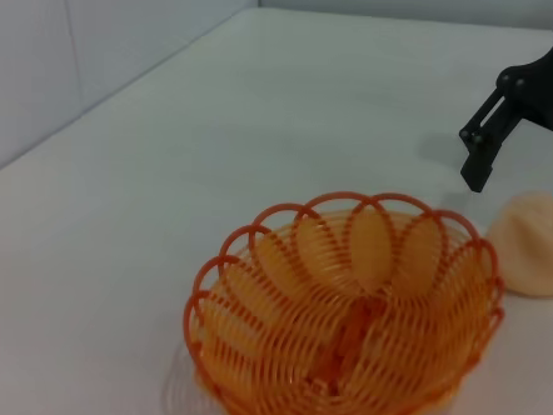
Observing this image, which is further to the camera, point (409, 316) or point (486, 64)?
point (486, 64)

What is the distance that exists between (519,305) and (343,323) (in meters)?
0.109

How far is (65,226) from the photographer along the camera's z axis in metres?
0.482

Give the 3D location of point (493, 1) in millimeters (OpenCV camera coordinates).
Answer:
(244, -232, 859)

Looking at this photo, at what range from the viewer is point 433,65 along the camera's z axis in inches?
29.91

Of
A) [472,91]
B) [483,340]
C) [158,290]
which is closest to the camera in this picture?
[483,340]

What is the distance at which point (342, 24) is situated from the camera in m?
0.873

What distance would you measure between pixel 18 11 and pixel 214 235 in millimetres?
221

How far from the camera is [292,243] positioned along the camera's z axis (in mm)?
402

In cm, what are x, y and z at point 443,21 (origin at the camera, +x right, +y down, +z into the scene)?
(19.4, -21.7, 88.8)

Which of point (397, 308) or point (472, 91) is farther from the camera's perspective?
point (472, 91)

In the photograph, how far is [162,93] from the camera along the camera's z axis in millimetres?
682

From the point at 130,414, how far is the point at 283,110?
36.2 cm

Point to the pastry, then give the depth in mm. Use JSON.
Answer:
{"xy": [542, 249], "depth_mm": 414}

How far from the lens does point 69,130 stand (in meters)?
0.609

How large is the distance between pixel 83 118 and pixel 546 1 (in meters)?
0.527

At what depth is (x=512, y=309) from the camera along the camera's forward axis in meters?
0.420

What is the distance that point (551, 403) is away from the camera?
1.182 ft
